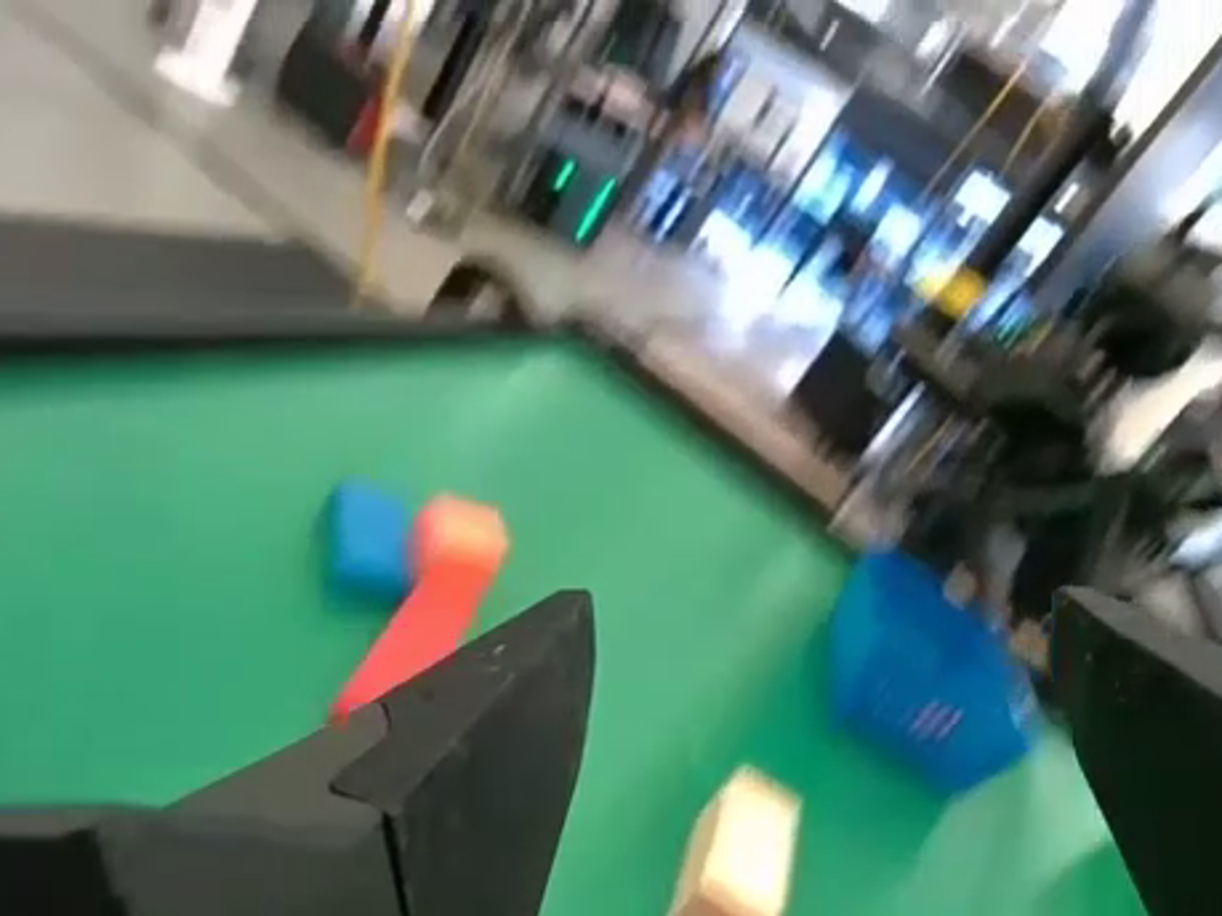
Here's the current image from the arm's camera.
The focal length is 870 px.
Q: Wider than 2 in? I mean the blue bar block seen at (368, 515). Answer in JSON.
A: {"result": false}
